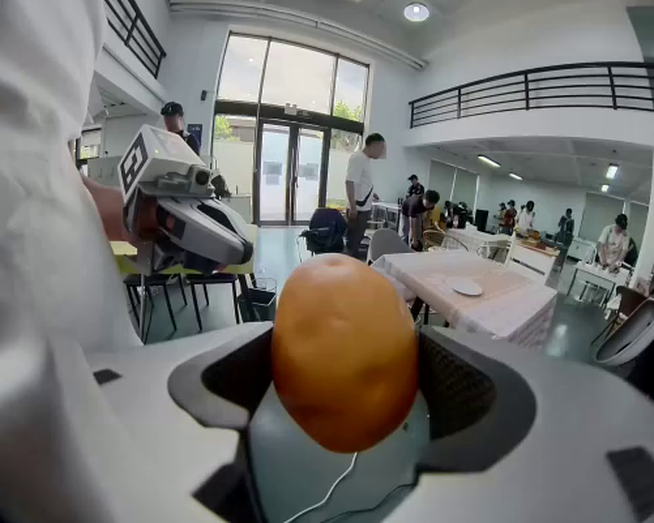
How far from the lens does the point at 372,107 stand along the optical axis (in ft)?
12.833

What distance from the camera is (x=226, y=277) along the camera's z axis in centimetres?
134.0

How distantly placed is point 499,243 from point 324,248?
2304mm

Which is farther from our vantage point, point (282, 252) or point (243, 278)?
point (282, 252)

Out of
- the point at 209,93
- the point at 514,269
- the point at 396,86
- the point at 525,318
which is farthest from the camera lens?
the point at 396,86

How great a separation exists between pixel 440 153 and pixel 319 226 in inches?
216.53

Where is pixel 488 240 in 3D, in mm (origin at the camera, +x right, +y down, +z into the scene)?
(2006, -206, 1971)

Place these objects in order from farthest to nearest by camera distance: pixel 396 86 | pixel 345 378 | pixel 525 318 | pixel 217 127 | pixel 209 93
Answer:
1. pixel 396 86
2. pixel 217 127
3. pixel 209 93
4. pixel 525 318
5. pixel 345 378

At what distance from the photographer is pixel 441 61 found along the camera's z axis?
2814 mm

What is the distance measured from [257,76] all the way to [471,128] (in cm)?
468.6

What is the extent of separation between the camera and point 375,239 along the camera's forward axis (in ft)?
4.943

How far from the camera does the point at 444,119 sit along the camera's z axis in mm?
3310

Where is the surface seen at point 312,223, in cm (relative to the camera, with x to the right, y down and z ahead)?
(-16.1, -41.0, 212.4)

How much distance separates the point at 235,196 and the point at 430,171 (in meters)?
5.476

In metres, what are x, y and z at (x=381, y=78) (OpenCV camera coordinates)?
(1.308, -4.661, 3.637)

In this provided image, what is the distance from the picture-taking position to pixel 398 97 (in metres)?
3.944

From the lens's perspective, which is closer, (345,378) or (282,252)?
(345,378)

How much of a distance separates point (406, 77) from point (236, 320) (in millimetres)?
6606

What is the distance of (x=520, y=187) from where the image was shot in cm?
435.0

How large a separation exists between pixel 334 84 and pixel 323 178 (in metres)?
2.400

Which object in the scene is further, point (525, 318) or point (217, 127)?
point (217, 127)

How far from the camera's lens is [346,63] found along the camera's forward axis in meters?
3.452

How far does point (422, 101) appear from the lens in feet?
12.208
